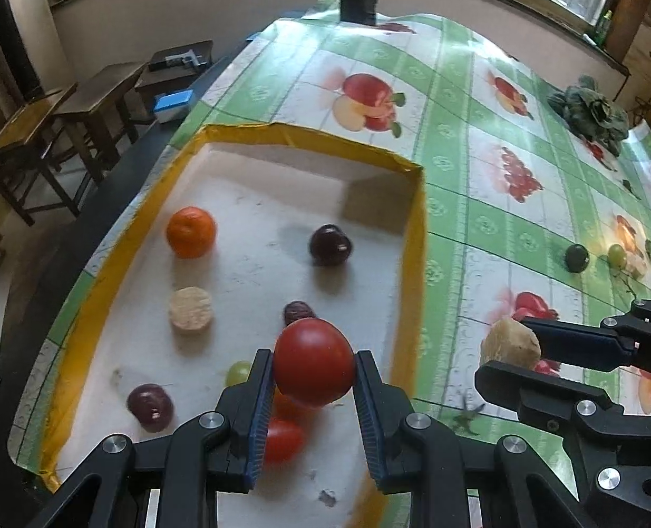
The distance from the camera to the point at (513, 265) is 25.6 centimeters.
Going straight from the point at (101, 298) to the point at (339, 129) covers 25.3 centimeters.
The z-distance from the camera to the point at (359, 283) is 23.0 centimeters.
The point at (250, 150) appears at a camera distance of 26.4 centimeters.
